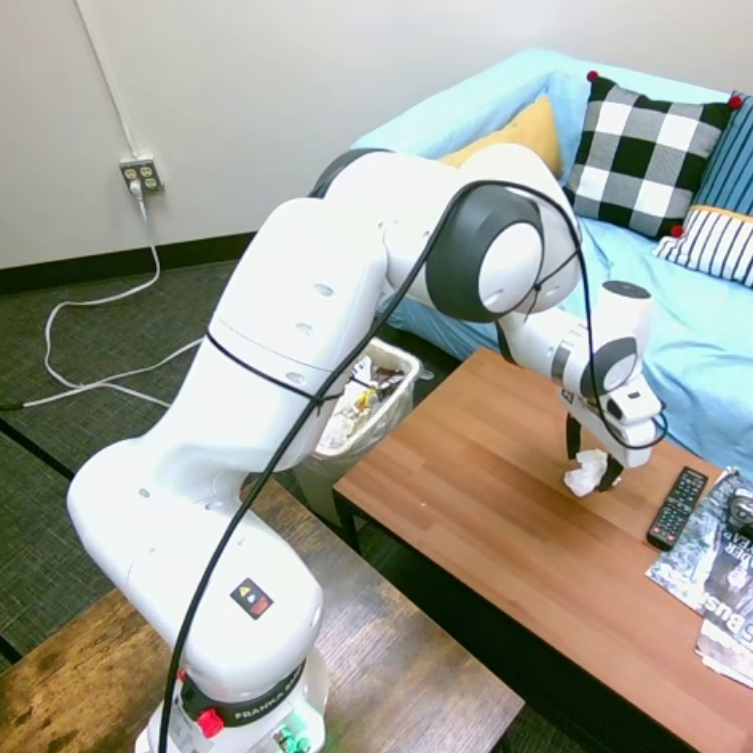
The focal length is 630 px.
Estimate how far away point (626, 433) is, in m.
0.89
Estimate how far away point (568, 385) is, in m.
0.83
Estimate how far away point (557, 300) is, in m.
0.65
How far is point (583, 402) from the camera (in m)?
0.99
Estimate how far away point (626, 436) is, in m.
0.89
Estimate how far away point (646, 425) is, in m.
0.90
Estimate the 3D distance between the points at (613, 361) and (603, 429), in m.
0.19
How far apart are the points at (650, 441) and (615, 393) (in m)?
0.09
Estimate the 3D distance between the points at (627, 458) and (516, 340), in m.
0.24
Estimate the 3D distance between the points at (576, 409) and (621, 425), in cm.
12.7
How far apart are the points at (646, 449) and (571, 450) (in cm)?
18.1
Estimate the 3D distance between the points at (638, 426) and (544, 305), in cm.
33.3
